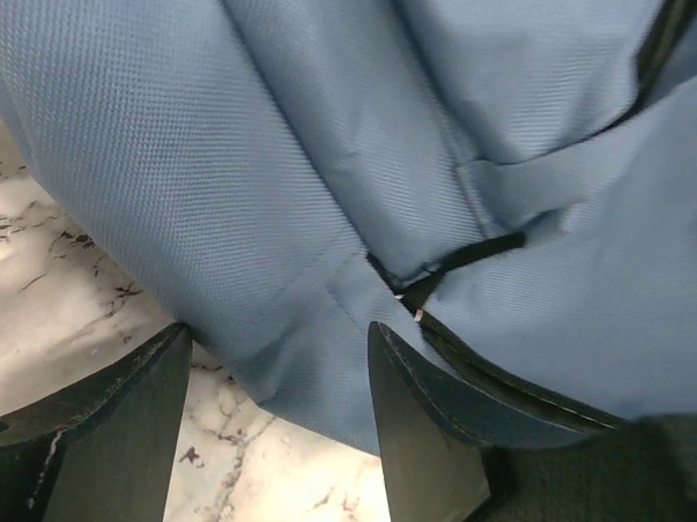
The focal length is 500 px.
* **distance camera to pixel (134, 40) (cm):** 9.9
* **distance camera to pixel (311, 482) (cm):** 19.7
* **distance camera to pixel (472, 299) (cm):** 19.5
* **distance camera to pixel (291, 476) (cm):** 19.1
